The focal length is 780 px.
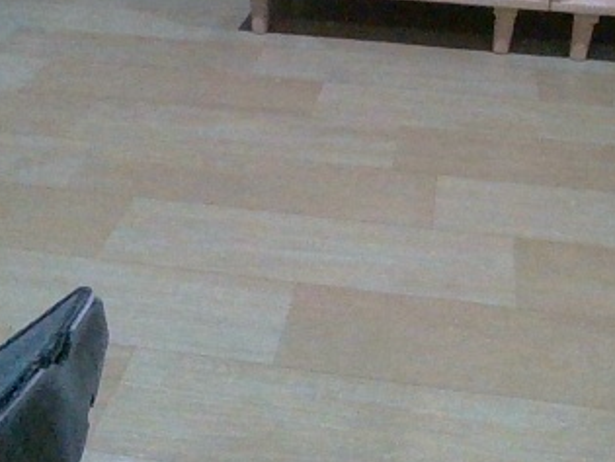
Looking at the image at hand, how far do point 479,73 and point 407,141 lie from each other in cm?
28.3

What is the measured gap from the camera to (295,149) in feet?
3.698

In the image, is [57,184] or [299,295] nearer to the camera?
[299,295]

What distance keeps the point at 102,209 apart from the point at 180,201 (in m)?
0.098

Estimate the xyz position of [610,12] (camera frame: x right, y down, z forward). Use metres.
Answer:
(0.547, -0.394, 1.354)

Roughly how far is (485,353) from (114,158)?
0.593 metres

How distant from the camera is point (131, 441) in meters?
0.731

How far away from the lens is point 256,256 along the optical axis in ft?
3.057

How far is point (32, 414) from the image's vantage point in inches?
3.32

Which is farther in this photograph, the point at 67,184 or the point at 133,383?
the point at 67,184

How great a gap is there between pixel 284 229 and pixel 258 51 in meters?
0.547

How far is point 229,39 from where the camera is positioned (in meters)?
1.461

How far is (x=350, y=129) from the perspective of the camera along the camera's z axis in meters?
1.175

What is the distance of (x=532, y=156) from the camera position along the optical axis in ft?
3.637

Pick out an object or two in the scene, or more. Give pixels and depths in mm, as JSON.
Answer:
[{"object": "floor", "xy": [366, 248], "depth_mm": 940}]

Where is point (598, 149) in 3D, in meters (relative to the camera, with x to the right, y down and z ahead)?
(0.429, -0.120, 1.123)

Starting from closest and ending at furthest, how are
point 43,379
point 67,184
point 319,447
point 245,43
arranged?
point 43,379 < point 319,447 < point 67,184 < point 245,43

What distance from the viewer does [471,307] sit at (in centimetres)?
85.9
